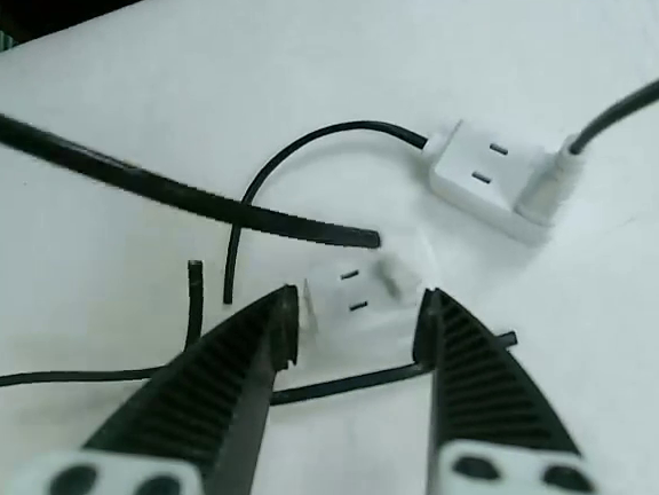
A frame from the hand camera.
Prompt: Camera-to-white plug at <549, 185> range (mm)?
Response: Roughly 154 millimetres.

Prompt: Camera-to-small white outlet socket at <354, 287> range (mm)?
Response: Roughly 193 millimetres.

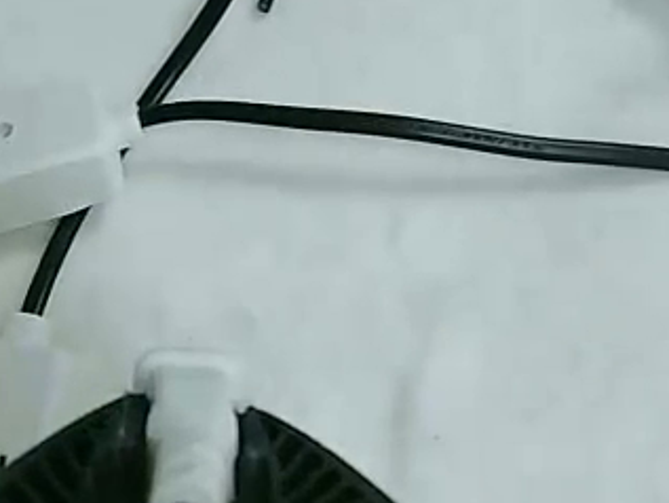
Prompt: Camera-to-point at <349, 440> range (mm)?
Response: Roughly 214 millimetres.

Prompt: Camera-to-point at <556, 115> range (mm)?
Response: Roughly 244 millimetres.

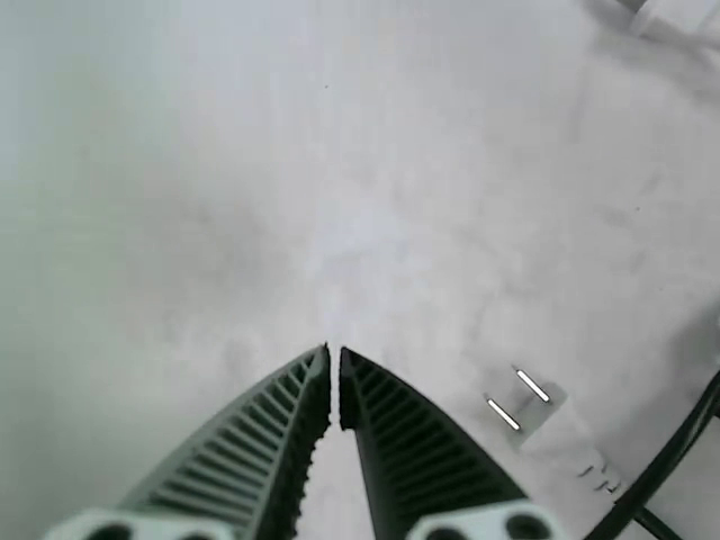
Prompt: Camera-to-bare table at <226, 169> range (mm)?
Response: Roughly 147 millimetres.

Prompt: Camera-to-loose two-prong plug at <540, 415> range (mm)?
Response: Roughly 153 millimetres.

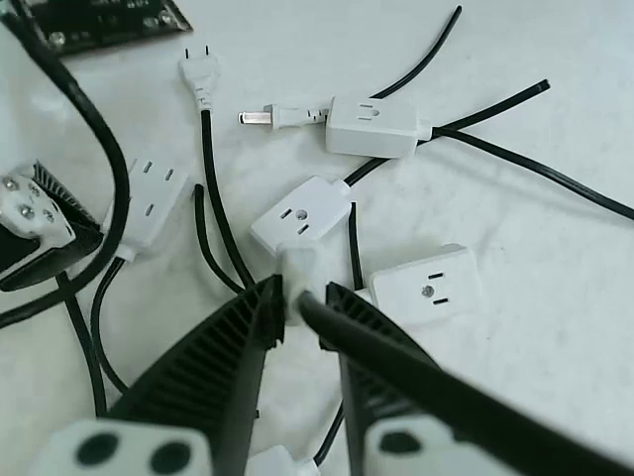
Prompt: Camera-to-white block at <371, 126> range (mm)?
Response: Roughly 242 millimetres.

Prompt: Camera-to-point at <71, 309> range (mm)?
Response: Roughly 226 millimetres.

